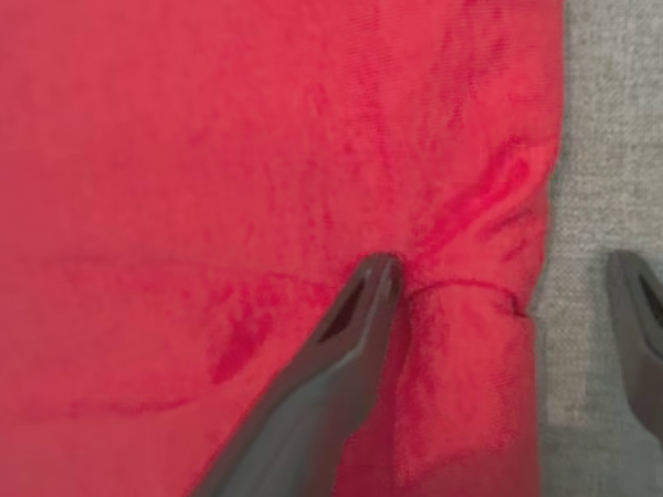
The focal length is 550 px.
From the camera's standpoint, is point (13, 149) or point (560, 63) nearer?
point (560, 63)

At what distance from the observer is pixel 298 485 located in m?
0.073

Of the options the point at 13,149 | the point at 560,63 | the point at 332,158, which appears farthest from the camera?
the point at 13,149

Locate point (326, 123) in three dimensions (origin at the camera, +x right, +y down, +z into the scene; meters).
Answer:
(-0.001, -0.026, 0.115)

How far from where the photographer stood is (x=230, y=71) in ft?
0.402

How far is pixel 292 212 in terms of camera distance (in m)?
0.117

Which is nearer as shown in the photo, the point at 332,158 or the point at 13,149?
the point at 332,158

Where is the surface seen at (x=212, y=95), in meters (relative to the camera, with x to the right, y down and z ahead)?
(-0.024, -0.032, 0.124)

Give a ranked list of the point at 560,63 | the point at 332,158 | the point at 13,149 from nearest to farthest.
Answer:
the point at 560,63 < the point at 332,158 < the point at 13,149

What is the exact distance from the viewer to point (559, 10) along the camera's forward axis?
94mm

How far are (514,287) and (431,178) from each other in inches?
1.03

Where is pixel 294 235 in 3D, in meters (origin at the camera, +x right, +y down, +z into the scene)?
(-0.007, -0.003, 0.117)

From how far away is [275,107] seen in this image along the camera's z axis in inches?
4.69

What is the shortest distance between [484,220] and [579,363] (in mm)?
32

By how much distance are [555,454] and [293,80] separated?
90 millimetres

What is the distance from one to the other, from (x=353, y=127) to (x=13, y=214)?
8.6 cm

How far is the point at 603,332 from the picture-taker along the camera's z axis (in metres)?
0.090

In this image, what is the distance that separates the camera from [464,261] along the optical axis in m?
0.099

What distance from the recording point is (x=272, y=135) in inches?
4.70

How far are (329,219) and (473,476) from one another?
5.6cm

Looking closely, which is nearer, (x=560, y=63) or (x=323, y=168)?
(x=560, y=63)

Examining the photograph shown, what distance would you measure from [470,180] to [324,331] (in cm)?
3.8

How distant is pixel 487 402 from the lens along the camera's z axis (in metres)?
0.095
